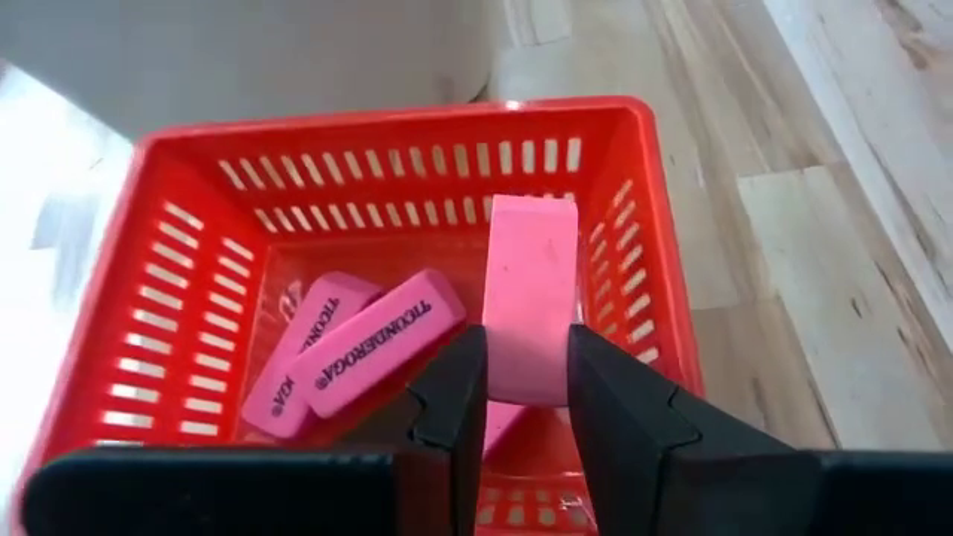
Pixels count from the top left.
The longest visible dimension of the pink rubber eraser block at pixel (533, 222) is 4.7 cm.
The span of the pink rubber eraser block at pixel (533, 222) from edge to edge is 2.0 cm.
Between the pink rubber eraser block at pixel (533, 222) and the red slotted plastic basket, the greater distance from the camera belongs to the red slotted plastic basket.
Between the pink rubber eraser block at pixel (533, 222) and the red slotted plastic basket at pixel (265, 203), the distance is 10.4 cm.
